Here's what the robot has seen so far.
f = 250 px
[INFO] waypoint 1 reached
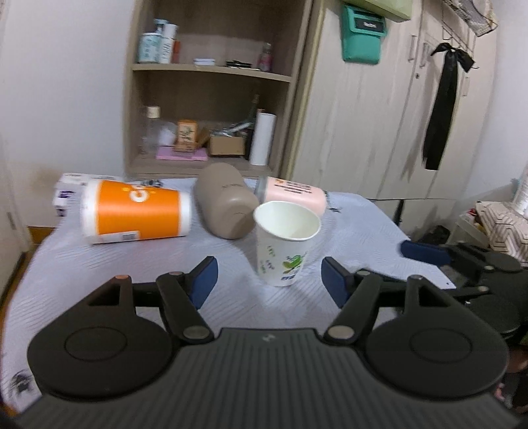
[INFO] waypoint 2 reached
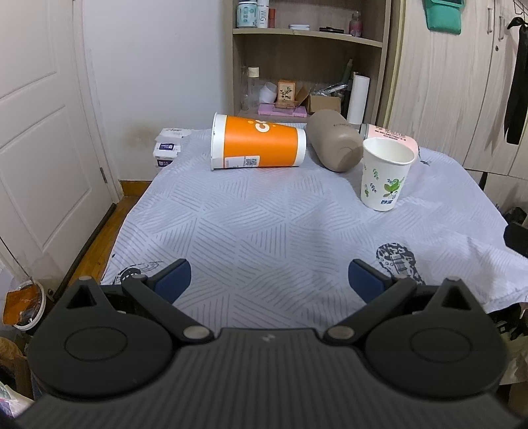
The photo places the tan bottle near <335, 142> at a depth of 34.8 centimetres.
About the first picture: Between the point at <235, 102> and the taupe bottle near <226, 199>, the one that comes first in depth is the taupe bottle near <226, 199>.
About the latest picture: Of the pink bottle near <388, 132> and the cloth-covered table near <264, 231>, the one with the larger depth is the pink bottle.
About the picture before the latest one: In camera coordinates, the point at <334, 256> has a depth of 34.4 centimetres.
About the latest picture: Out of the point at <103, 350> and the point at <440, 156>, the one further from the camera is the point at <440, 156>.
